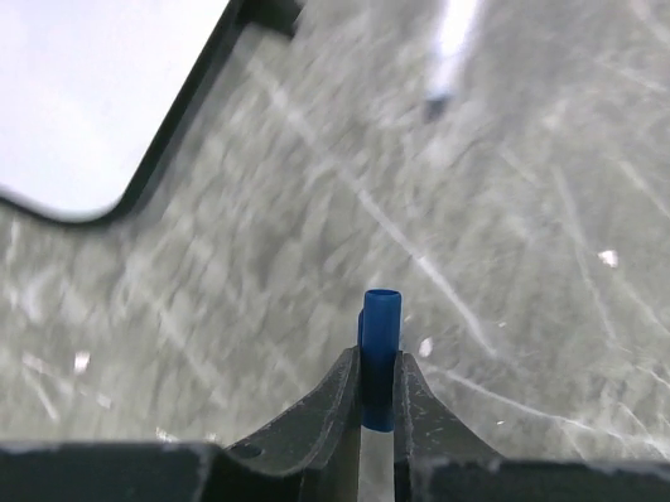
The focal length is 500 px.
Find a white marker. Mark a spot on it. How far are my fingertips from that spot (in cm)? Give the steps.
Where the fingertips would meet: pixel (382, 364), depth ~ 14.9 cm
White marker: pixel (456, 30), depth ~ 27.3 cm
Forward = object depth - fingertip depth = 27.3 - 14.9 = 12.4 cm
Right of the fingertips ~ 3.6 cm
Down from the fingertips ~ -17.1 cm
Straight-line distance = sqrt(forward**2 + right**2 + down**2) = sqrt(12.4**2 + 3.6**2 + (-17.1)**2) = 21.4 cm
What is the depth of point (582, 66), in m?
0.280
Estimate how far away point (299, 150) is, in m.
0.238
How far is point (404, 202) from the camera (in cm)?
23.9
